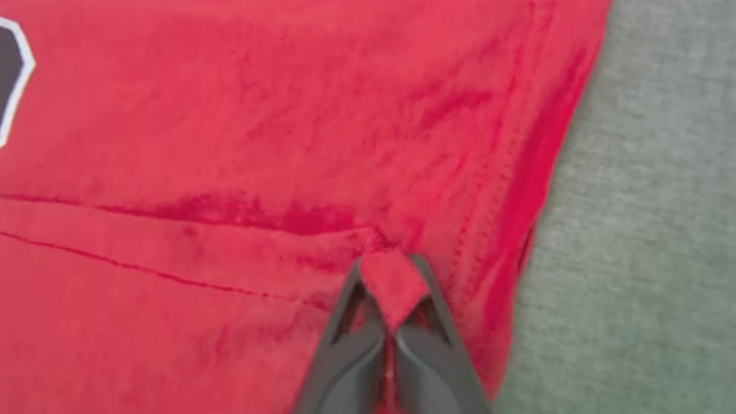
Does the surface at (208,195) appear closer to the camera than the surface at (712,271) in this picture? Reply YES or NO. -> NO
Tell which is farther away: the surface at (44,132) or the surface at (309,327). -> the surface at (44,132)
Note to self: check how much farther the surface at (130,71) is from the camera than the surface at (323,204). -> 0.021 metres
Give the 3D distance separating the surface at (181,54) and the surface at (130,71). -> 0.015 metres
